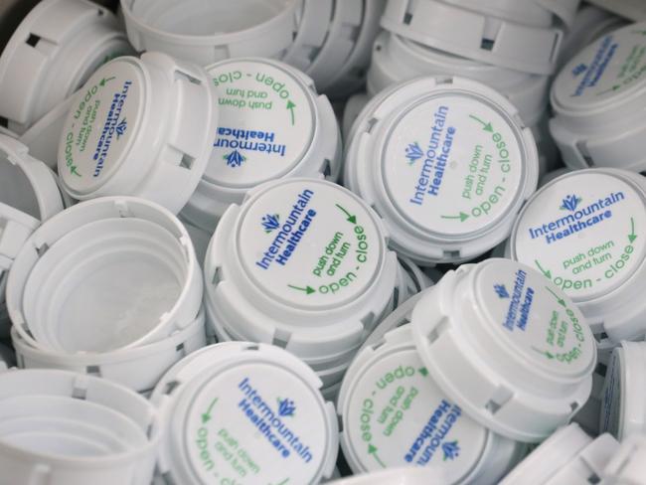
Taking depth into account, what's the distance between the spot at pixel (461,360) and the white plastic bottle cap at (104,278), in inches? approximately 3.3 inches
Straight-line distance, the spot at pixel (287,95) to the spot at pixel (534,27), in inches? approximately 2.4 inches
What is the distance between the camera and the spot at pixel (534,27), in inches? approximately 11.5 inches
